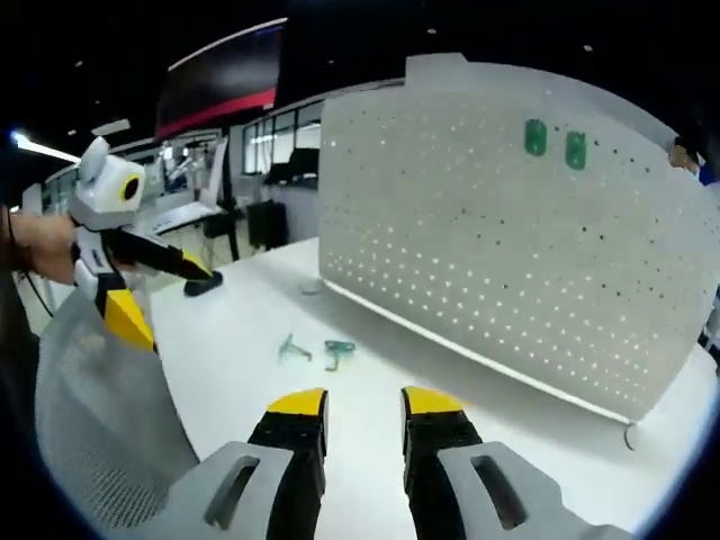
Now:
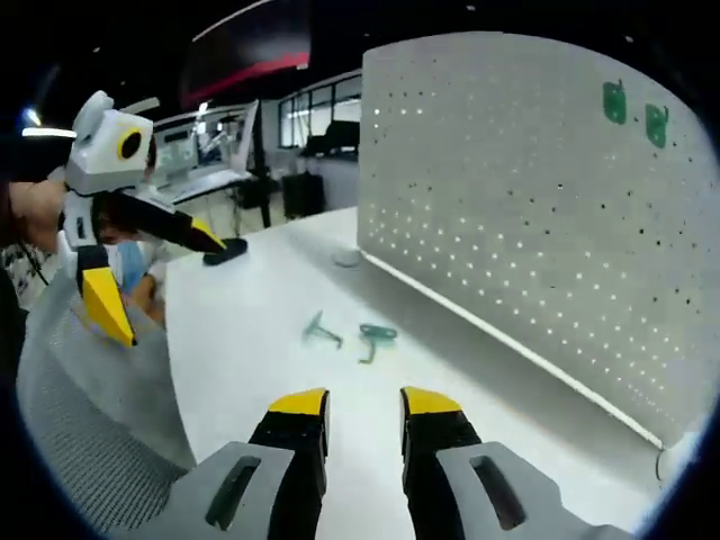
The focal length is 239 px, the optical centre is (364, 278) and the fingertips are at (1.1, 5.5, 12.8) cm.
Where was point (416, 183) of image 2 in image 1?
[367, 219]
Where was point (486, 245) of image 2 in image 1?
[428, 269]
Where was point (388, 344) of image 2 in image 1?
[349, 355]
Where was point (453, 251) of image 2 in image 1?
[400, 276]
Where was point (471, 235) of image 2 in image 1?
[415, 262]
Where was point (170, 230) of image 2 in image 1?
[164, 262]
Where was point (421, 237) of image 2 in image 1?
[372, 266]
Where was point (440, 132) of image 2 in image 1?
[387, 172]
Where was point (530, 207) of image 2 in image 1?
[466, 235]
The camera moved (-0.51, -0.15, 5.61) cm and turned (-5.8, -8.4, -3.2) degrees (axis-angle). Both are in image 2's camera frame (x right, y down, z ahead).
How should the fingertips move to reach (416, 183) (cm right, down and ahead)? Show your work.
Match in image 1: (367, 219)
Lens distortion: too large to triangulate
Estimated depth ≈ 29.3 cm
Right of the camera ≈ 6.9 cm
Down from the camera ≈ -12.5 cm
From the fingertips = (right, down, depth) - fingertips = (6.9, -12.5, 29.3) - (1.1, 5.5, 12.8) = (5.8, -18.0, 16.5) cm
Is that point where the fingertips would close? no
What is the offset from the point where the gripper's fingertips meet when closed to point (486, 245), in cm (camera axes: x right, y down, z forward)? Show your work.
Match in image 1: (428, 269)
Lens distortion: too large to triangulate
Estimated depth ≈ 25.1 cm
Right of the camera ≈ 14.2 cm
Down from the camera ≈ -3.8 cm
From the fingertips = (right, down, depth) - fingertips = (14.2, -3.8, 25.1) - (1.1, 5.5, 12.8) = (13.1, -9.3, 12.3) cm
Is that point where the fingertips would close? no
